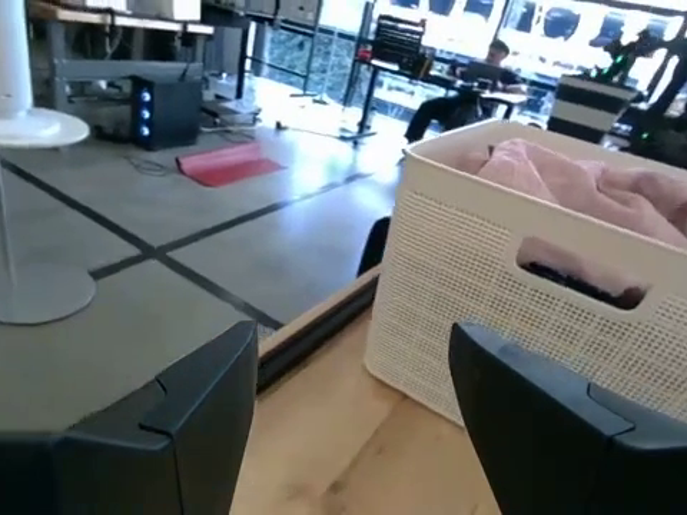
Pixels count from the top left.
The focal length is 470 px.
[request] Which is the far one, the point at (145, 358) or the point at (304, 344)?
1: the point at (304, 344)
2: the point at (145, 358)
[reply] 2
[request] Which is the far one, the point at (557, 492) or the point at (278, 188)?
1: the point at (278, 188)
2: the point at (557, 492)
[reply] 1
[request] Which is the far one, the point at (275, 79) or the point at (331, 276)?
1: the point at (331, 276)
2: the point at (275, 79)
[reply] 2
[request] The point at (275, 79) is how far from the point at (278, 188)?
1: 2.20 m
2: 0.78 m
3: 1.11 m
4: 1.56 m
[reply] 1
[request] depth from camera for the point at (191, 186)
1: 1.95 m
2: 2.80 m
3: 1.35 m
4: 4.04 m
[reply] 2
